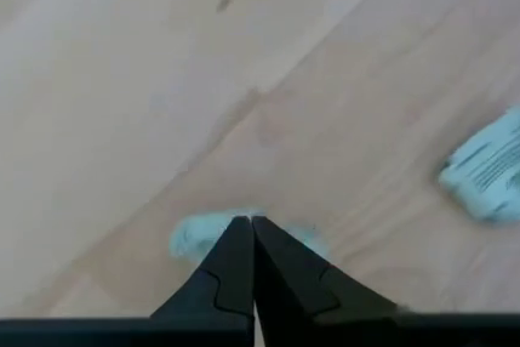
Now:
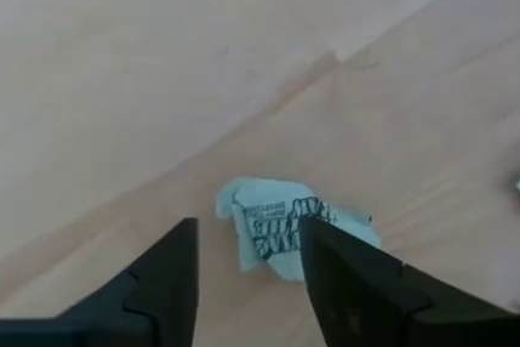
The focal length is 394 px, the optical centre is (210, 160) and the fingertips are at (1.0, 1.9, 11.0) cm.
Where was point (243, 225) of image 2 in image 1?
[199, 258]
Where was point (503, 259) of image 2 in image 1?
[441, 246]
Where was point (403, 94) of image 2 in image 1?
[324, 113]
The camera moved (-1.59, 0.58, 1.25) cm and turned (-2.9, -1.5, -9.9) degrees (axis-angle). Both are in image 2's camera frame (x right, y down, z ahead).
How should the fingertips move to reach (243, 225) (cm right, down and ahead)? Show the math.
In image 1: (199, 258)
Lens distortion: small
With the camera's turn undone = (199, 258) rotated by (2.9, 1.5, 9.9) degrees = (195, 235)
Shift in x = 195 - 243 = -48 px
Pixels from centre = 195 - 210 = -15 px
Depth = (focal length * move right - pixels from centre * move ahead) / shift = (394 * (-1.59) - (-15) * 1.25) / (-48) = (-626.46 - (-18.75)) / (-48) = -607.71 / (-48) = 12.7 cm
Right of the camera = (x - centre x) * depth / focal length = (243 - 210) * 12.7 / 394 = 1.1 cm
Down from the camera = (y - centre y) * depth / focal length = (225 - 160) * 12.7 / 394 = 2.1 cm
Offset = (right, down, depth) - fingertips = (1.1, 2.1, 12.7) - (1.0, 1.9, 11.0) = (0.1, 0.2, 1.7) cm
Would closing now pinch that exact spot? maybe
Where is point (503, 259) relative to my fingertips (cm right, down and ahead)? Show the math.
In image 1: (441, 246)
Lens distortion: small
With the camera's turn undone = (441, 246) rotated by (2.9, 1.5, 9.9) degrees = (435, 266)
Shift in x = 435 - 503 = -68 px
Pixels from centre = 435 - 210 = 225 px
Depth = (focal length * move right - pixels from centre * move ahead) / shift = (394 * (-1.59) - 225 * 1.25) / (-68) = (-626.46 - 281.25) / (-68) = -907.71 / (-68) = 13.3 cm
Right of the camera = (x - centre x) * depth / focal length = (503 - 210) * 13.3 / 394 = 9.9 cm
Down from the camera = (y - centre y) * depth / focal length = (259 - 160) * 13.3 / 394 = 3.3 cm
Offset = (right, down, depth) - fingertips = (9.9, 3.3, 13.3) - (1.0, 1.9, 11.0) = (8.9, 1.4, 2.3) cm
Would closing now pinch that exact spot? no
